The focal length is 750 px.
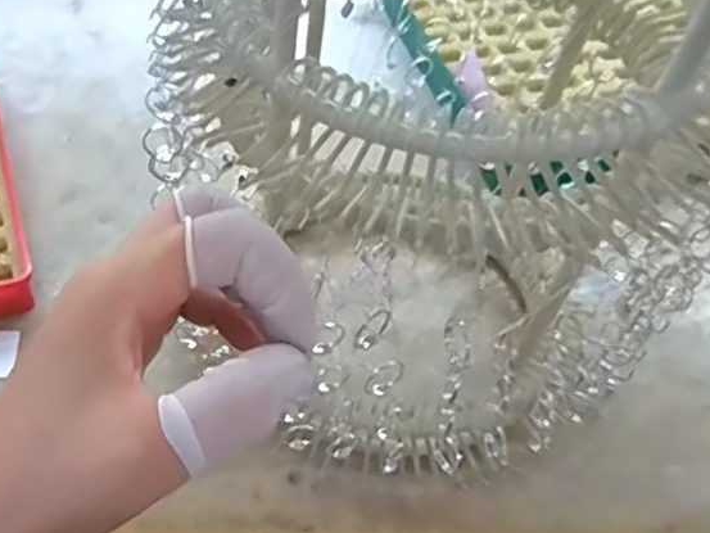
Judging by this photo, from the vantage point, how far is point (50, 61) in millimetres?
611

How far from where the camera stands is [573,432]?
0.454 m

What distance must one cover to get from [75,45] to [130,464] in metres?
0.556

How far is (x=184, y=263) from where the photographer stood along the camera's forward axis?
0.191 metres

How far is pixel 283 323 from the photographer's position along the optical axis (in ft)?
0.654

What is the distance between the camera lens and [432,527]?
1.309ft

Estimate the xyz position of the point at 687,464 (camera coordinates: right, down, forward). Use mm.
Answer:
(179, 112, 450)

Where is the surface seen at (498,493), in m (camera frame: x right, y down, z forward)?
(0.075, 0.124, 0.418)

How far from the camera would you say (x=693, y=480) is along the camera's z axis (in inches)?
17.39

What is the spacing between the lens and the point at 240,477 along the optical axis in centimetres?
39.3

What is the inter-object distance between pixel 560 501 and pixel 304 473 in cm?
13.8

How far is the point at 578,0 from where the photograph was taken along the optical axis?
0.399 metres

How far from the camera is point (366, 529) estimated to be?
1.293 feet

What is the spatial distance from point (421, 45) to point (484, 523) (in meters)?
0.256

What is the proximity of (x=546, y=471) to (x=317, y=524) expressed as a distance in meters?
0.131

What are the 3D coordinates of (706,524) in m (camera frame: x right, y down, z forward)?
(0.179, 0.137, 0.424)
